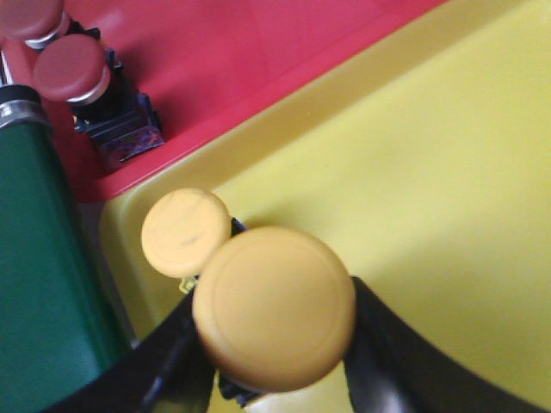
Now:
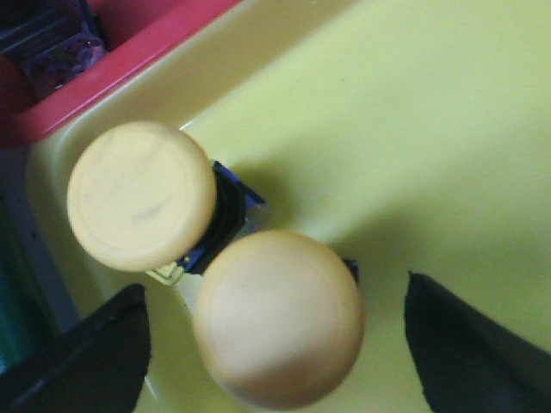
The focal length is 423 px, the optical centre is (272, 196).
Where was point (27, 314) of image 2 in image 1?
[105, 307]
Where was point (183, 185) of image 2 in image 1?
[213, 226]
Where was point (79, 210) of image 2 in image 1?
[149, 238]
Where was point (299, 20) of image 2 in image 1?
[296, 123]
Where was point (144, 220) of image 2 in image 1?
[187, 246]
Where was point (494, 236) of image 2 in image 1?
[430, 279]
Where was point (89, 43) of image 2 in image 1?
[150, 132]
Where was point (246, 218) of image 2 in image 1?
hidden
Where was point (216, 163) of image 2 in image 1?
[233, 218]
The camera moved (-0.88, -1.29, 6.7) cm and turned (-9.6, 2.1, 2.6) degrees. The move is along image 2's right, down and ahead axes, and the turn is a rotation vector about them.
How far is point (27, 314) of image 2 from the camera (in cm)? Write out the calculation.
In image 1: (105, 307)
Lens distortion: small
Without the rotation = (105, 307) rotated by (9.6, -2.1, -2.6) degrees = (96, 242)
Parallax in y = 242 - 314 = -72 px
Pixels from centre = 242 - 196 = 46 px
Depth = (focal length · move down - pixels from centre · move ahead) / parallax = (423 · (-1.29) - 46 · 6.7) / (-72) = (-545.67 - 308.2) / (-72) = -853.87 / (-72) = 11.9 cm
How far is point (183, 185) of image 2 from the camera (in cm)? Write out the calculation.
In image 1: (213, 226)
Lens distortion: small
Without the rotation = (213, 226) rotated by (9.6, -2.1, -2.6) degrees = (197, 158)
Parallax in y = 158 - 185 = -27 px
Pixels from centre = 158 - 196 = -38 px
Depth = (focal length · move down - pixels from centre · move ahead) / parallax = (423 · (-1.29) - (-38) · 6.7) / (-27) = (-545.67 - (-254.6)) / (-27) = -291.07 / (-27) = 10.8 cm
